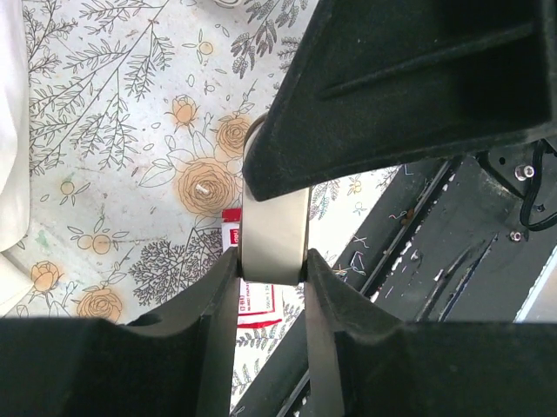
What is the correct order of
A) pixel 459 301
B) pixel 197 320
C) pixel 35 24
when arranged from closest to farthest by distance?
pixel 197 320 < pixel 35 24 < pixel 459 301

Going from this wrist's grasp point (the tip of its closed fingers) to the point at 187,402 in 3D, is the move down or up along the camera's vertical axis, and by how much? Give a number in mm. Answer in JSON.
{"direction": "down", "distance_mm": 19}

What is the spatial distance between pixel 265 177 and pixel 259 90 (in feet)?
0.49

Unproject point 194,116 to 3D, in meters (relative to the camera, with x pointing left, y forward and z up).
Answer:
(0.059, 0.233, 0.066)

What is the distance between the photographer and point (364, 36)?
0.09 meters

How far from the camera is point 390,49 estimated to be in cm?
8.8

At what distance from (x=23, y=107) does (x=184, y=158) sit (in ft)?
0.32

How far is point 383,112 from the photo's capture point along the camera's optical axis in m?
0.10

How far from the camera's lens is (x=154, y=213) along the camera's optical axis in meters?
0.23

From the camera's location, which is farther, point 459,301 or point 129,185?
point 459,301

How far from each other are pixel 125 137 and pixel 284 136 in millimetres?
157

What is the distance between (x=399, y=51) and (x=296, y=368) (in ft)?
0.76

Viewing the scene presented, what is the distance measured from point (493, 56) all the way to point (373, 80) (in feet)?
0.09

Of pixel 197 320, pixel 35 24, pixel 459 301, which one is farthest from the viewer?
pixel 459 301

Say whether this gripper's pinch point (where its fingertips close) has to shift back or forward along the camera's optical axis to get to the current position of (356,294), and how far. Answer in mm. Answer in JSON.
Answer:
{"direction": "back", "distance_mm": 55}

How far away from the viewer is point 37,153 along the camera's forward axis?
0.21 metres

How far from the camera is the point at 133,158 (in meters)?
0.22

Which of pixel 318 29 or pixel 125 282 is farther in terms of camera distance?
pixel 125 282

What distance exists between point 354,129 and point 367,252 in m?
0.19

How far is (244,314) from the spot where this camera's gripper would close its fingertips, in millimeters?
90

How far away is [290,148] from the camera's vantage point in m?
0.11

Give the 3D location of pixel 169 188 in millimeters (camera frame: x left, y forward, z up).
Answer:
(75, 229, 16)

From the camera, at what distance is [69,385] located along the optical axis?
0.03m

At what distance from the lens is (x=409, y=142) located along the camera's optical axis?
0.10 m

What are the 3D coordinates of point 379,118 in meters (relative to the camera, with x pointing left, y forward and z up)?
(-0.028, 0.097, 0.027)

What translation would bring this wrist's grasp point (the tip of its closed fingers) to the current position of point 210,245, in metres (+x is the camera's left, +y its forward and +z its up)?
(0.045, 0.085, -0.004)

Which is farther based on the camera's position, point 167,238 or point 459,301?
point 459,301
